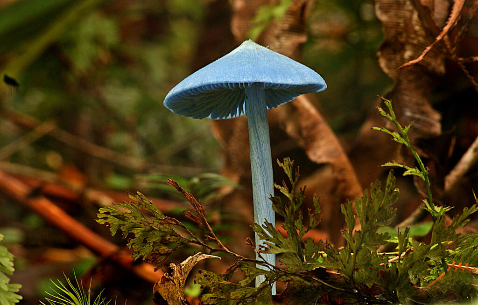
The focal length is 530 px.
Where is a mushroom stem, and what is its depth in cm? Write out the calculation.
Position in the image: (260, 164)
Edge pixels: (256, 82), (273, 293)
Apparent size = √((273 − 256)² + (293 − 82)²) = 212 px
Actual size ≈ 4.8 cm
Distance from the camera = focal length × actual size ÷ apparent size = 530 × 4.8 ÷ 212 = 12.0 cm
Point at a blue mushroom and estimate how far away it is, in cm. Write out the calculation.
Position in the image: (252, 99)
Edge pixels: (236, 47), (273, 292)
Apparent size = √((273 − 236)² + (292 − 47)²) = 248 px
Actual size ≈ 5.5 cm
Distance from the camera = focal length × actual size ÷ apparent size = 530 × 5.5 ÷ 248 = 11.8 cm
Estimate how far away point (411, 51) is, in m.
0.142
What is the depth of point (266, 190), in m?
0.120
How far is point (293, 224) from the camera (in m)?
0.107
